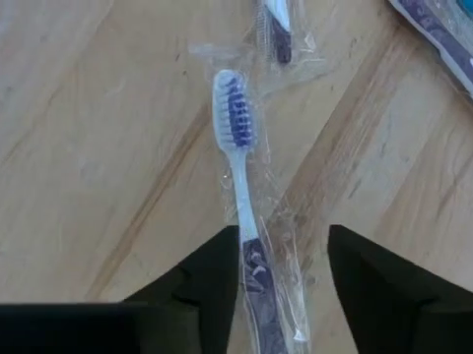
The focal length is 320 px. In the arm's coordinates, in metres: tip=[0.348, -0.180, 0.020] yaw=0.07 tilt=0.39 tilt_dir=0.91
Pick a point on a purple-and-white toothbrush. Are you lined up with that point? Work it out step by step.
Purple-and-white toothbrush: pixel (242, 177)
Where the gripper would land: (263, 223)
Offset right in the image ≈ -0.008 m
Offset up in the image ≈ 0.019 m
Image right, in the arm's axes = (cos(yaw), sin(yaw)) = (cos(0.07), sin(0.07)) = (0.998, 0.070)
Image up, in the arm's axes = (-sin(yaw), cos(yaw)) = (-0.070, 0.998)
Move = offset right × image right + offset up × image up = -0.008 × (0.998, 0.070) + 0.019 × (-0.070, 0.998) = (-0.009, 0.018) m
Target = tip + move = (0.348, -0.180) + (-0.009, 0.018) = (0.339, -0.162) m
Length of the move = √((-0.009)² + 0.018²) = 0.02012 m
Lined up (within 0.02 m)? 0.02012 ≥ 0.02, so no
